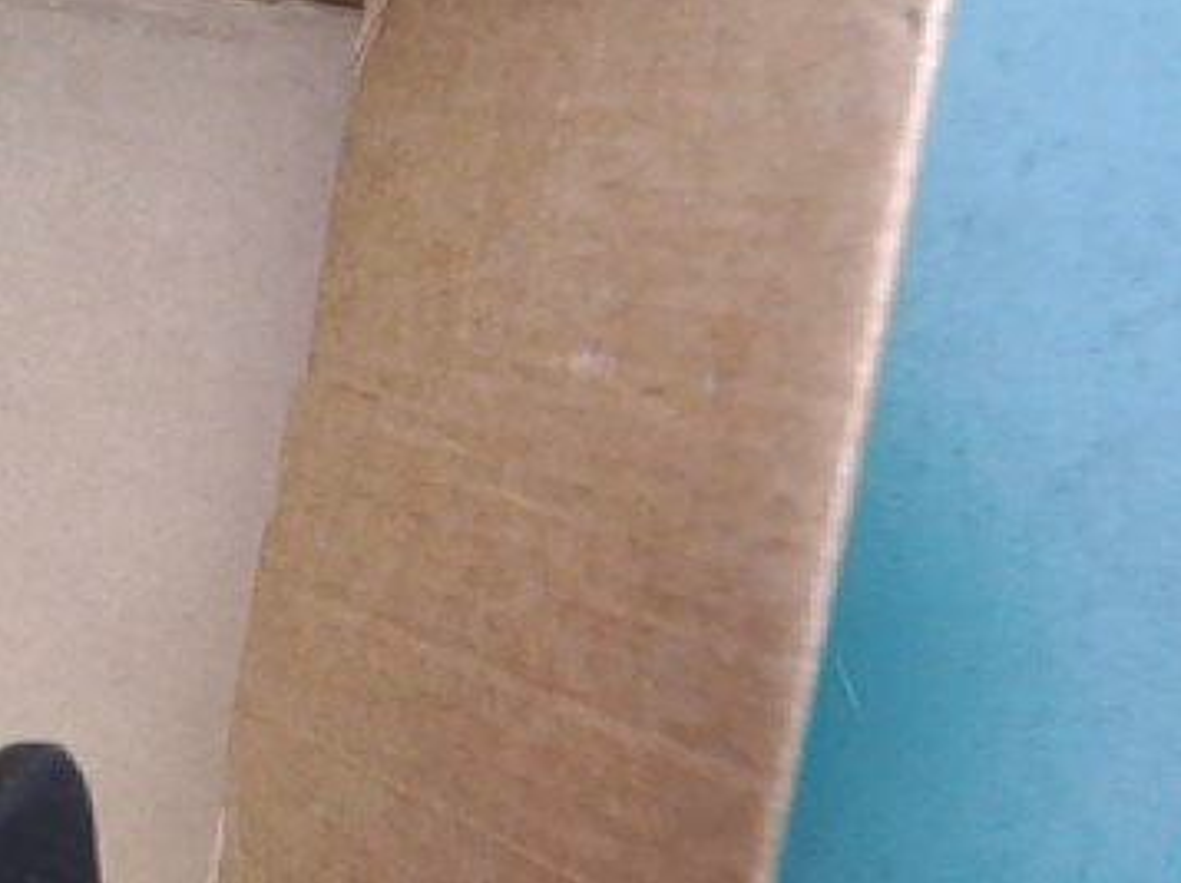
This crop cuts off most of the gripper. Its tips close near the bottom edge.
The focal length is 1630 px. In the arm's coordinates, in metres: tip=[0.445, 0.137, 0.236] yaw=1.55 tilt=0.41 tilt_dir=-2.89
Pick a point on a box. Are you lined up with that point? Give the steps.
Box: pixel (84, 54)
Going straight down, the gripper lands at: (689, 765)
Gap right in the image ~ -0.109 m
Gap up in the image ~ 0.099 m
Image right, in the arm's axes = (cos(yaw), sin(yaw)) = (cos(1.55), sin(1.55)) = (0.021, 1.000)
Image up, in the arm's axes = (-sin(yaw), cos(yaw)) = (-1.000, 0.021)
Move = gap right * image right + gap up * image up = -0.109 * (0.021, 1.000) + 0.099 * (-1.000, 0.021) = (-0.101, -0.107) m
New position = tip + move = (0.445, 0.137) + (-0.101, -0.107) = (0.344, 0.030) m
Length of the move = sqrt((-0.101)**2 + (-0.107)**2) = 0.147 m
Lined up (within 0.02 m)? 0.147 >= 0.02, so no
